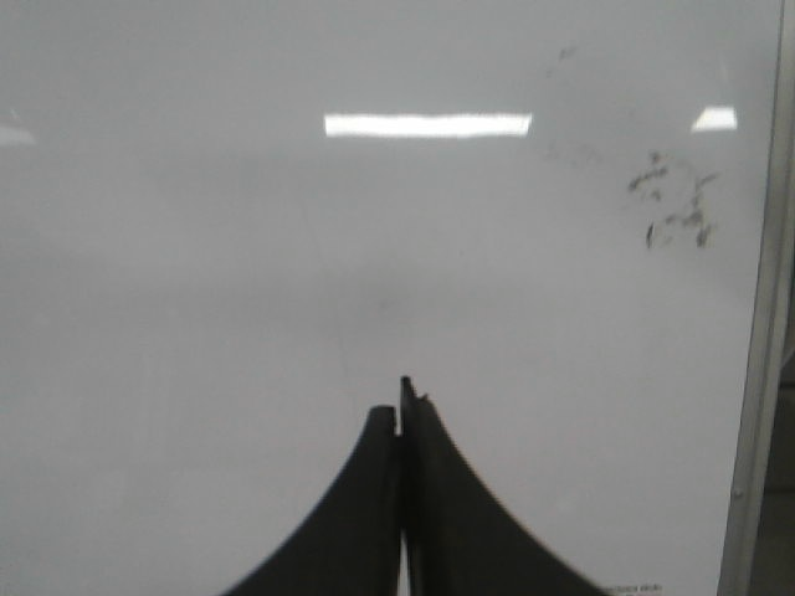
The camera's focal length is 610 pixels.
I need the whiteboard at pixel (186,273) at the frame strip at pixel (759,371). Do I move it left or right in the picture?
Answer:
right
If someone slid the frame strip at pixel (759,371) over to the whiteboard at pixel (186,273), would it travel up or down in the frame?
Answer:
up
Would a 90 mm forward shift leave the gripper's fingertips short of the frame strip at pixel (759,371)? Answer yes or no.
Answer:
yes
